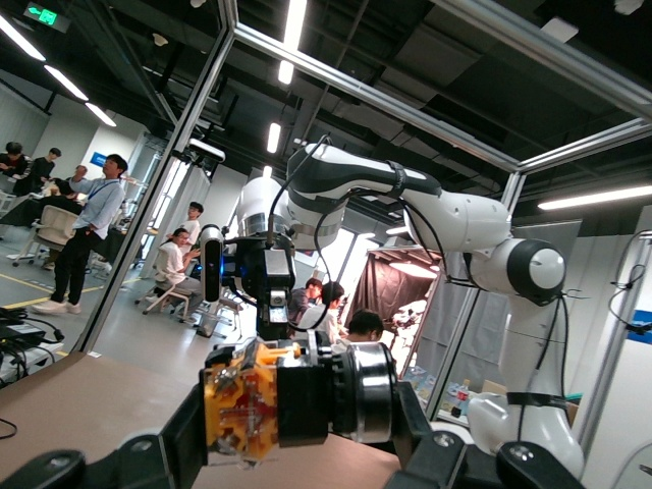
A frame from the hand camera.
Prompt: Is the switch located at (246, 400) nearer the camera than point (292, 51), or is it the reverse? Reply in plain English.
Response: Weighing the switch located at (246, 400) against point (292, 51) for camera distance, the nearer is the switch located at (246, 400).

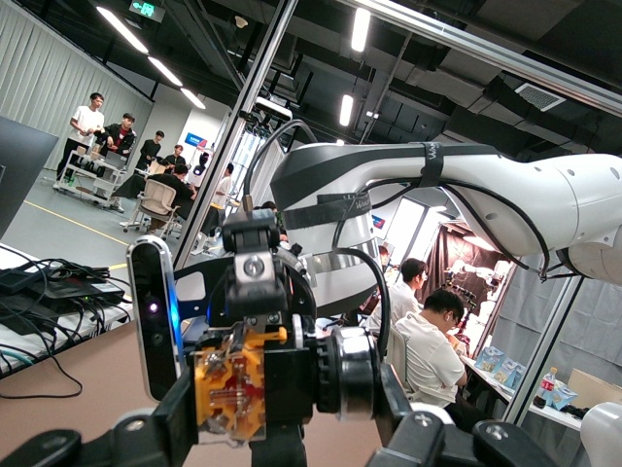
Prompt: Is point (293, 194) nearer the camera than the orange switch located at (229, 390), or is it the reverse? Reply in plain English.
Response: Weighing point (293, 194) against the orange switch located at (229, 390) for camera distance, the nearer is the orange switch located at (229, 390).

